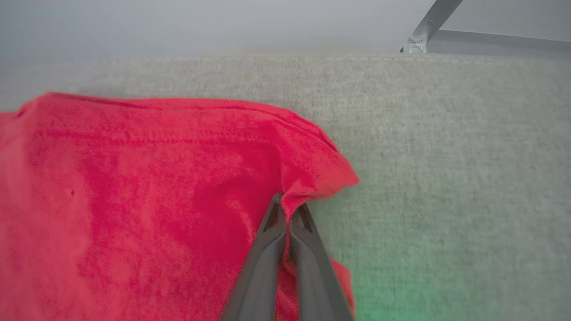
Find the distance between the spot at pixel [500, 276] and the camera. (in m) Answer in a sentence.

It's roughly 0.090 meters from the lens.

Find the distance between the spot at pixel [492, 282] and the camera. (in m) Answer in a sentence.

It's roughly 0.090 meters from the lens.

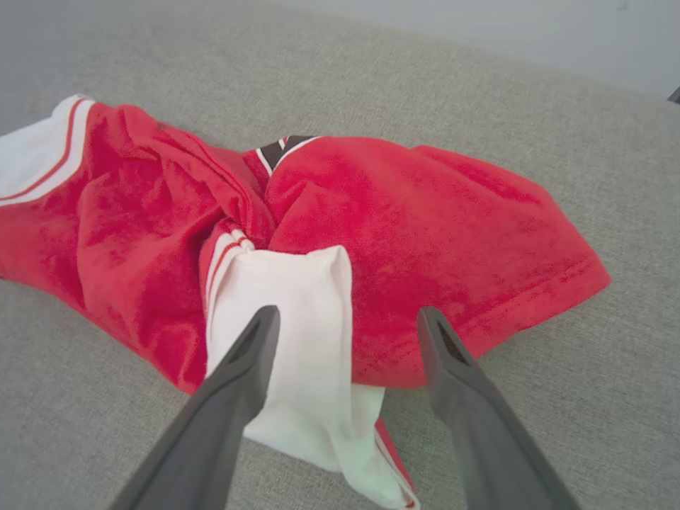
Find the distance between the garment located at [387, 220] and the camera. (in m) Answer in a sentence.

It's roughly 0.152 meters from the lens.

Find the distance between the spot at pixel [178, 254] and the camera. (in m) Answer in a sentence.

It's roughly 0.153 meters from the lens.

